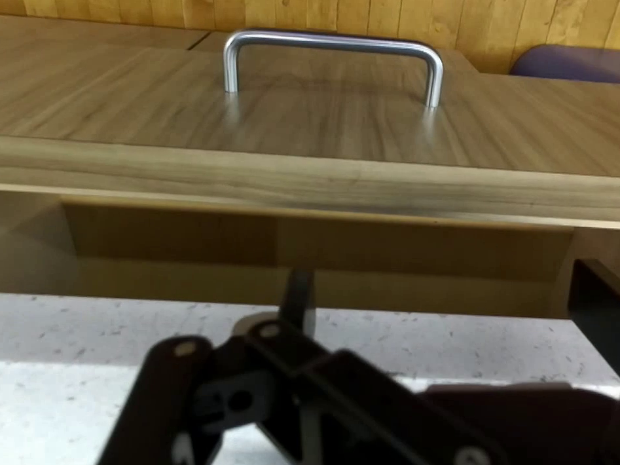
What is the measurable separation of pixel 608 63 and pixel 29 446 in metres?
0.83

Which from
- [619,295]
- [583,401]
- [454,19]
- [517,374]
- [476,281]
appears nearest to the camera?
[583,401]

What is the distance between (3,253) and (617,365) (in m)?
0.29

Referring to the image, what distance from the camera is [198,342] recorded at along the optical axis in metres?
0.11

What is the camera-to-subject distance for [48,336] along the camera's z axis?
186 millimetres

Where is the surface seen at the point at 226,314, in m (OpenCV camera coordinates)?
(-0.033, 0.033, 0.196)

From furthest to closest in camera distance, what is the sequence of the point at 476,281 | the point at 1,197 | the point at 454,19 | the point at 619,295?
the point at 454,19 > the point at 476,281 > the point at 1,197 > the point at 619,295

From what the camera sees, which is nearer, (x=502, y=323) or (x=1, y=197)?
(x=502, y=323)

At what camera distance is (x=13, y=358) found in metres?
0.18

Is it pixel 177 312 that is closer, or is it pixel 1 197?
pixel 177 312

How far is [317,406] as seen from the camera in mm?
92

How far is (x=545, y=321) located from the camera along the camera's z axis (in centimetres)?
19.3

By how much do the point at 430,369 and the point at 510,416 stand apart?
0.294 ft

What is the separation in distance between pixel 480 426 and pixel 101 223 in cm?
29.0

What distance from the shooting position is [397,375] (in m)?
0.17

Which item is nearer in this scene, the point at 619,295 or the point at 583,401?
the point at 583,401

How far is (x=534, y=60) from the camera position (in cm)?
82.4

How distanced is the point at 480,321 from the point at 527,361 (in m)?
0.02

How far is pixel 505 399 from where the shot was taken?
91 millimetres

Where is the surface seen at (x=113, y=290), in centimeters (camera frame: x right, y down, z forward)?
(-13.2, 3.9, 33.9)

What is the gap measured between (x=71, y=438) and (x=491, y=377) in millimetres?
166

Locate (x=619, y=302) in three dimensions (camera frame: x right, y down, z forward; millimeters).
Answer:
(85, 19, 125)

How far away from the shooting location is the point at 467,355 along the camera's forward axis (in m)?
0.18
